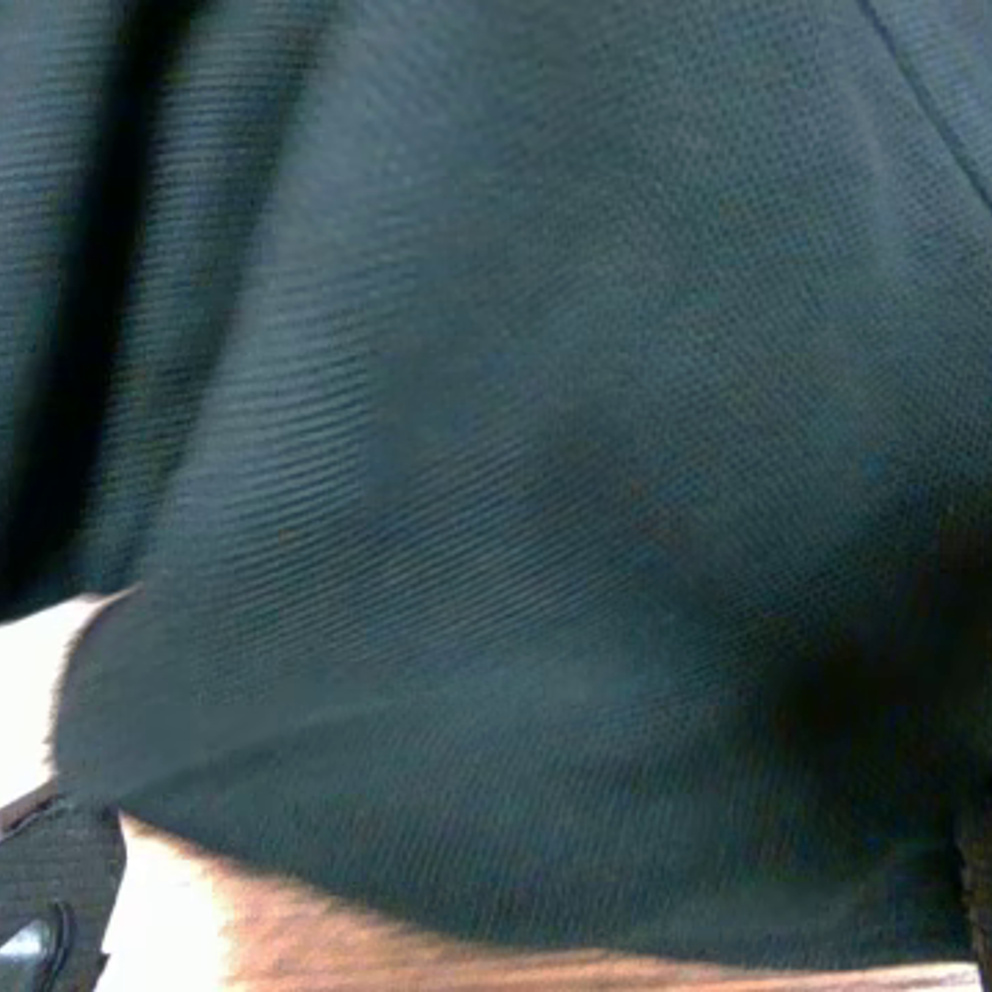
Q1. What forward advance puts the fingertips level with the dark fabric at (913,524)? Tell me briefly.
A1. The dark fabric at (913,524): 1.0 cm.

Q2. From the wrist cam's point of view, where is the dark fabric at (913,524) relative to the gripper's aim, horizontally and vertically? Answer in a sentence.
A2. You'd go 3.9 cm right and 2.9 cm up.

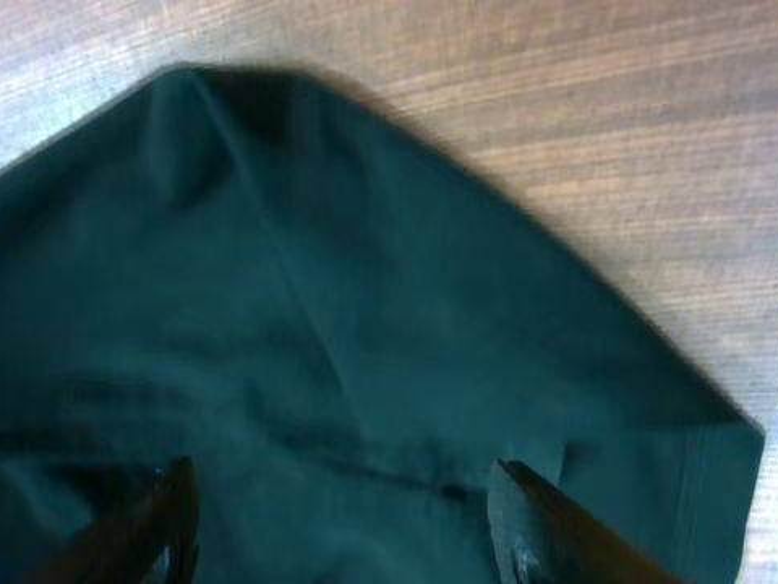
Q3. What forward advance puts the fingertips level with the dark fabric at (235,291)? Tell me briefly.
A3. The dark fabric at (235,291): 11.3 cm.

